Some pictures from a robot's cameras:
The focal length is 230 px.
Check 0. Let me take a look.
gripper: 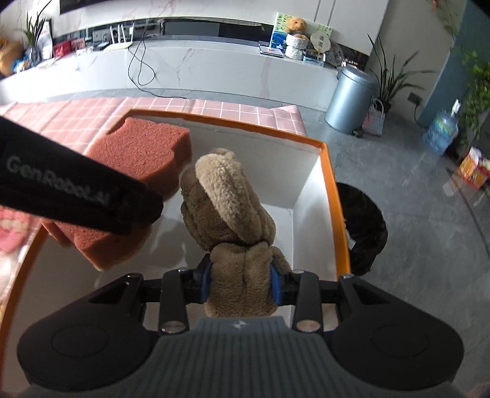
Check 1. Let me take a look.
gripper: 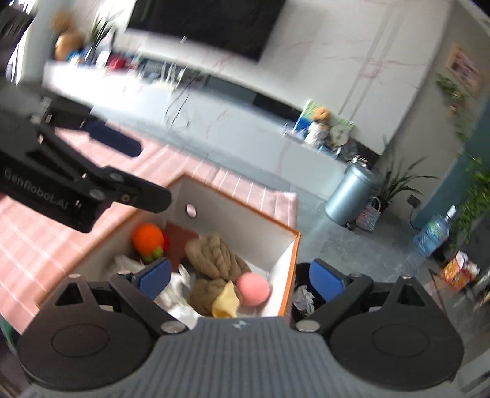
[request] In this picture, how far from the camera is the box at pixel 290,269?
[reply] I'd estimate 30.1 centimetres.
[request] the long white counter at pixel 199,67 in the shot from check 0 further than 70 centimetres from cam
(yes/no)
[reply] yes
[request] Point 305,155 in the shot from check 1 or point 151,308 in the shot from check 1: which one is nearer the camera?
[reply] Point 151,308 in the shot from check 1, by the look of it.
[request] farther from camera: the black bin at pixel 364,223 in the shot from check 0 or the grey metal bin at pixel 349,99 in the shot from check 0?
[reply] The grey metal bin.
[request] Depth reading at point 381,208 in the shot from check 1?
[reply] The depth is 158.3 centimetres.
